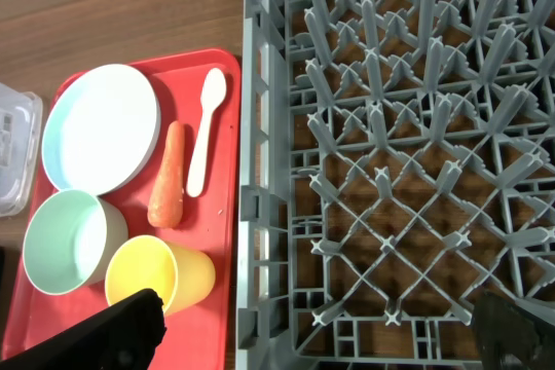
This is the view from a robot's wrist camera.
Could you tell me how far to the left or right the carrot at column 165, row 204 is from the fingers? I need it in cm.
Approximately 16.8cm to the left.
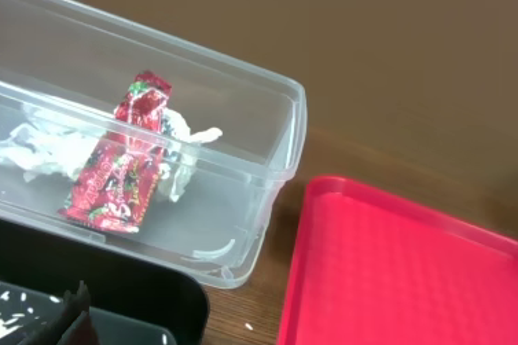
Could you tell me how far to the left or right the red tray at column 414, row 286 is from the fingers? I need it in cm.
Approximately 9.5cm to the right.
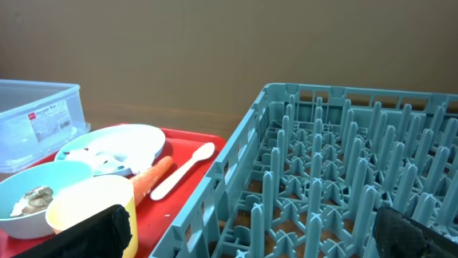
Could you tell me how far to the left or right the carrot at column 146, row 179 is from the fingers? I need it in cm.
Approximately 15.5cm to the left.
